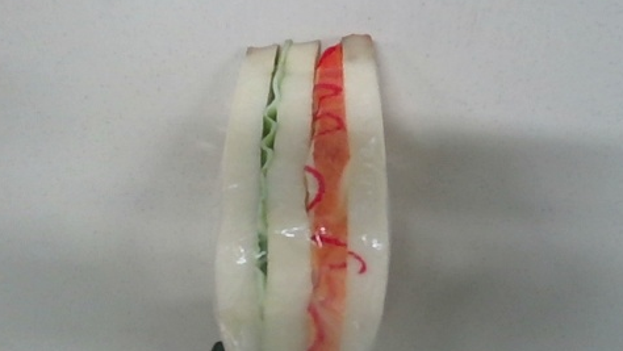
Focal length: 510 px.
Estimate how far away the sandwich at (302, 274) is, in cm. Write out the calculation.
Real size ≈ 4.5 cm
Endpoints: (216, 274), (388, 274)
Size in pixels = 388 - 216 = 172 px
Distance from the camera = focal length · real size / size in pixels = 510 · 4.5 / 172 = 13.3 cm
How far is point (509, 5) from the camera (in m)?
0.18
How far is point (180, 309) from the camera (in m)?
0.22
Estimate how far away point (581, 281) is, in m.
0.21
